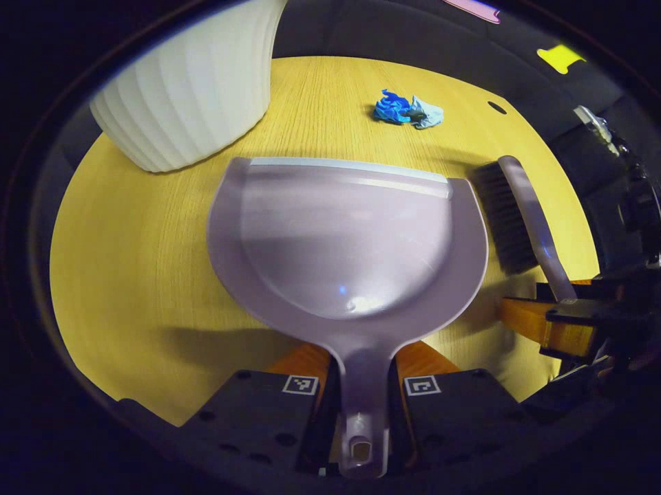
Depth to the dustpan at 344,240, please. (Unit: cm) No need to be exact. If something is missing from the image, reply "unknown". 11
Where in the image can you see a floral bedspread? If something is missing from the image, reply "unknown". unknown
